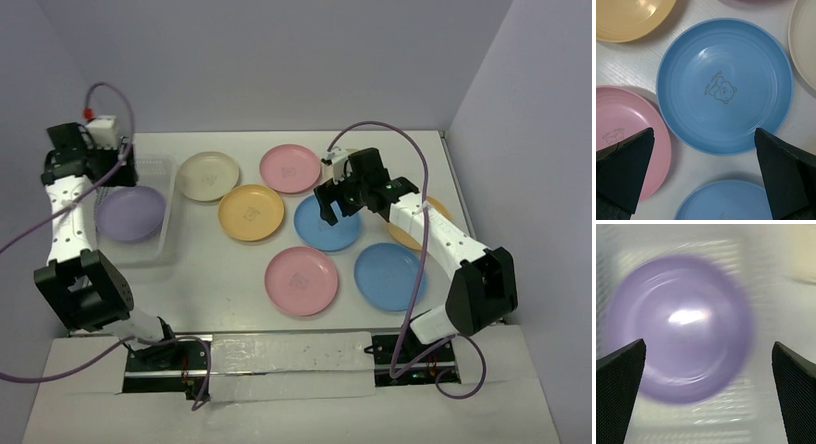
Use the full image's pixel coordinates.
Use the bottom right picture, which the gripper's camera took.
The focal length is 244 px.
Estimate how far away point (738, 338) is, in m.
0.34
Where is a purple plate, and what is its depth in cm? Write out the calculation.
Pixel: (679, 327)
Edges: (636, 268), (725, 386)
Size in the image = √((725 - 636)² + (386 - 268)²) = 148 px
Actual size ≈ 20.4 cm
Distance = focal length · actual size / size in the image = 244 · 20.4 / 148 = 33.6 cm
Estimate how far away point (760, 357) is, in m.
0.35
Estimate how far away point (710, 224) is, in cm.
31.8
